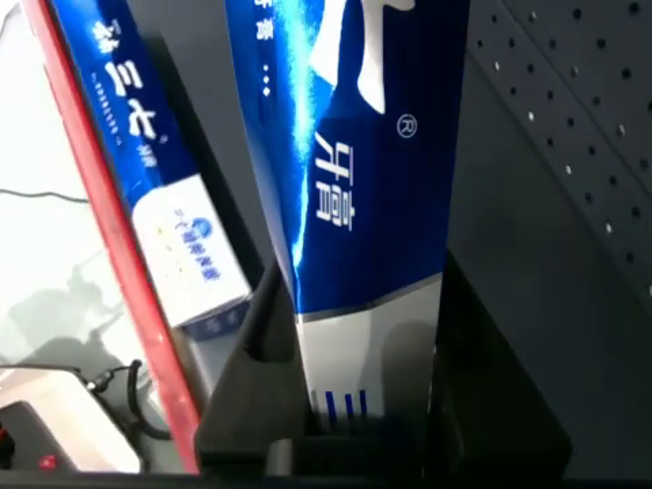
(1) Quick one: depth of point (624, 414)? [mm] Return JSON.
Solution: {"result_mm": 282}
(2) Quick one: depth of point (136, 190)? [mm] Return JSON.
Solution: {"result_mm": 222}
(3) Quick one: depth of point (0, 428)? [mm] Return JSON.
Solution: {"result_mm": 787}
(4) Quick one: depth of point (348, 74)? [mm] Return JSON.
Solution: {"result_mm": 62}
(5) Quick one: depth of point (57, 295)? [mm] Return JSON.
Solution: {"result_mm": 1102}
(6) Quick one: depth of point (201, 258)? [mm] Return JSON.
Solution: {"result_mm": 215}
